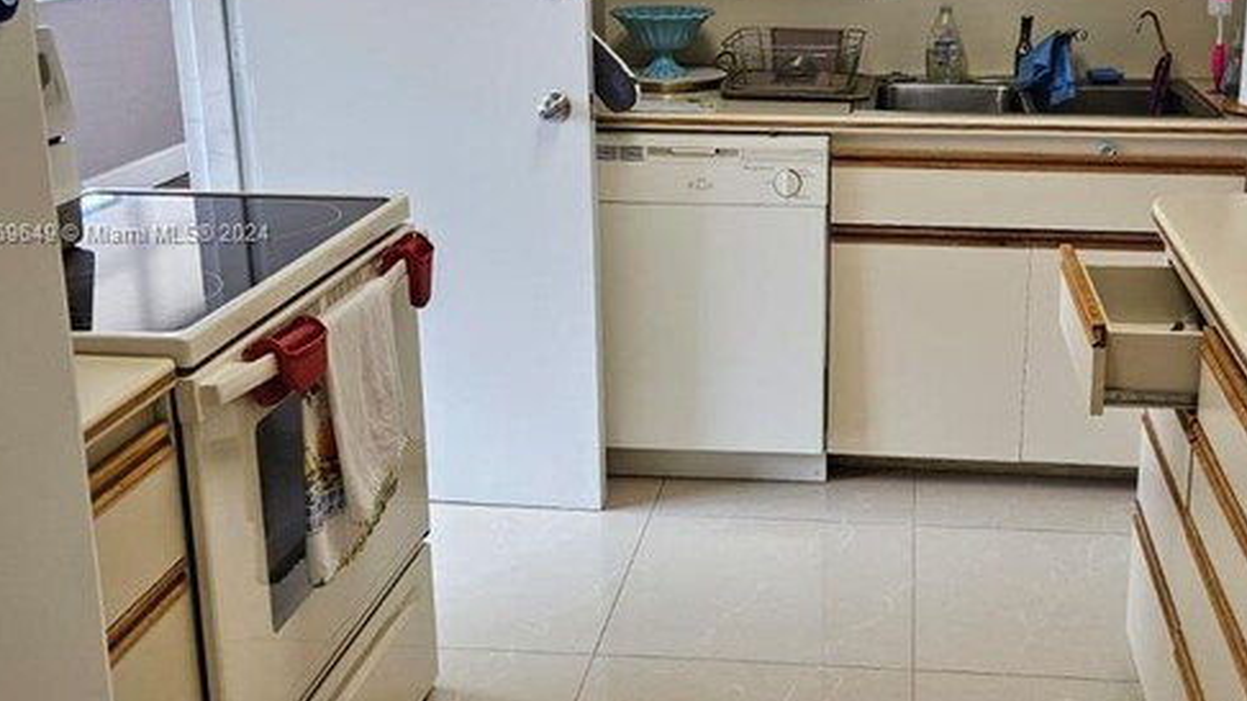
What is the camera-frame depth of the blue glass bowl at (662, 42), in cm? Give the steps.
Opposite edges: (611, 16), (712, 16)
Real size parallel to the image plane ≈ 25.0 cm
Size in the image = 712 - 611 = 101 px
Focal length ≈ 1400 px
Distance from the camera = focal length · real size / size in the image = 1400 · 25.0 / 101 = 346.5 cm
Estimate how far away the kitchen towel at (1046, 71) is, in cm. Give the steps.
Opposite edges: (1049, 33), (1049, 112)
Real size parallel to the image plane ≈ 18.9 cm
Size in the image = 112 - 33 = 79 px
Distance from the camera = focal length · real size / size in the image = 1400 · 18.9 / 79 = 334.9 cm
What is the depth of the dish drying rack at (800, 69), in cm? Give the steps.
Opposite edges: (719, 61), (861, 64)
Real size parallel to the image plane ≈ 35.4 cm
Size in the image = √((861 - 719)² + (64 - 61)²) = 142 px
Distance from the camera = focal length · real size / size in the image = 1400 · 35.4 / 142 = 349.0 cm
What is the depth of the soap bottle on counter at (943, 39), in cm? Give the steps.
Opposite edges: (946, 4), (945, 82)
Real size parallel to the image plane ≈ 19.7 cm
Size in the image = √((946 - 945)² + (82 - 4)²) = 78 px
Distance from the camera = focal length · real size / size in the image = 1400 · 19.7 / 78 = 353.6 cm
